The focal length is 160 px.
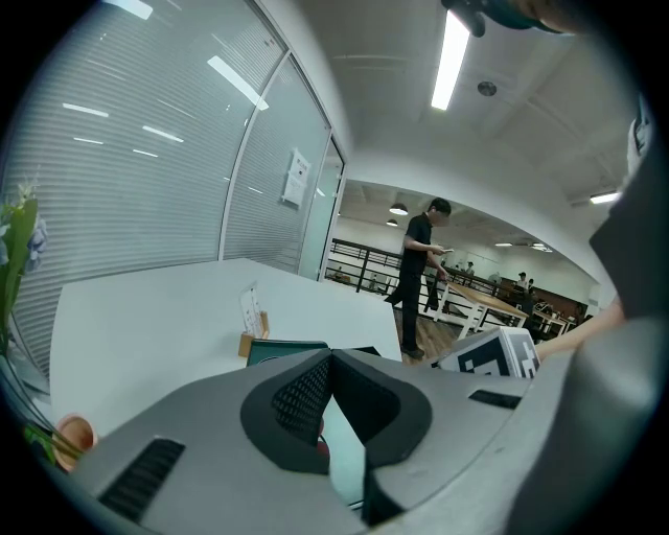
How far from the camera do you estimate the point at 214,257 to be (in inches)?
31.91

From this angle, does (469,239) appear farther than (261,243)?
Yes

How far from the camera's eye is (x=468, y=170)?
2073 millimetres

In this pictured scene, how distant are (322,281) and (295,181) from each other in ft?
6.641

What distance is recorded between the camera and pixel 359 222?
4.097m

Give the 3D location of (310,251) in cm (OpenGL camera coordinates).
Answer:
(-35.8, 23.3, -226.6)

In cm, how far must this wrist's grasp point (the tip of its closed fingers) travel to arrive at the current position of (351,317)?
49.5

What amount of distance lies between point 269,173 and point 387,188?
2274 millimetres

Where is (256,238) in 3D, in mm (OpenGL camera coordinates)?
(-607, 220, -1129)

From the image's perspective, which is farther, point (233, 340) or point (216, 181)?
point (216, 181)

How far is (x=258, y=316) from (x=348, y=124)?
2.893 meters

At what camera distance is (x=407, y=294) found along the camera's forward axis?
162.1 centimetres

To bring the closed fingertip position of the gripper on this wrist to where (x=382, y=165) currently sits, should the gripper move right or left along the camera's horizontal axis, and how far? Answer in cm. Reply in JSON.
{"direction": "right", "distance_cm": 81.9}

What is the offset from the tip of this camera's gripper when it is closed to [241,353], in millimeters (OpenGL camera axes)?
(-204, -128, -168)

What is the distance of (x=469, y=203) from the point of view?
2161 millimetres

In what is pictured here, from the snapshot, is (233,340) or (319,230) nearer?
(233,340)

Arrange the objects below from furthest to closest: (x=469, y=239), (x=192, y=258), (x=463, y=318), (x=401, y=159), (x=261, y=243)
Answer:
(x=469, y=239) → (x=463, y=318) → (x=401, y=159) → (x=261, y=243) → (x=192, y=258)

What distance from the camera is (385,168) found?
2.462 metres

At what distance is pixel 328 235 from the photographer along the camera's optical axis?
2773 millimetres

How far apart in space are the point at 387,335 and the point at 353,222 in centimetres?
392.5

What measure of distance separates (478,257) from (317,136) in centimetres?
464.1

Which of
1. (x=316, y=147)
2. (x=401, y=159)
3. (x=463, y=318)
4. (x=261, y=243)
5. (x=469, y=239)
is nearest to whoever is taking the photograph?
(x=261, y=243)

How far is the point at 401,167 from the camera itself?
238.6 cm

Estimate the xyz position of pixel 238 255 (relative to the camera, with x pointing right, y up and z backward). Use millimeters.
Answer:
(-676, 83, -1001)

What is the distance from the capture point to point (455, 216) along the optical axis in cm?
344.3

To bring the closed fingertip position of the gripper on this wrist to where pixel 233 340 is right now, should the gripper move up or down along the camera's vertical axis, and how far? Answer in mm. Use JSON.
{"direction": "down", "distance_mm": 120}

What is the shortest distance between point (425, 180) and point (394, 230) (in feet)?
5.512
